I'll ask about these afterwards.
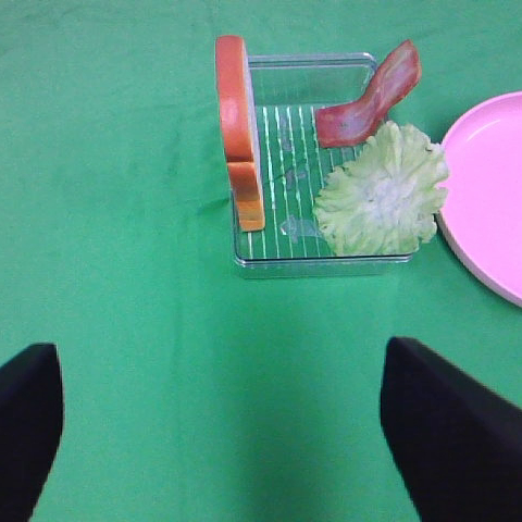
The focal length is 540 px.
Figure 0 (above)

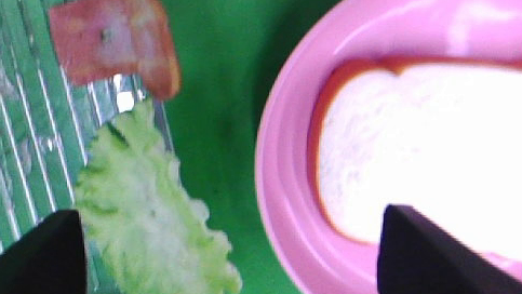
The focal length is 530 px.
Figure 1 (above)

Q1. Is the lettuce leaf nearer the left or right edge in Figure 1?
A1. left

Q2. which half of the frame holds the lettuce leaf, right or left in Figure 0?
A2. right

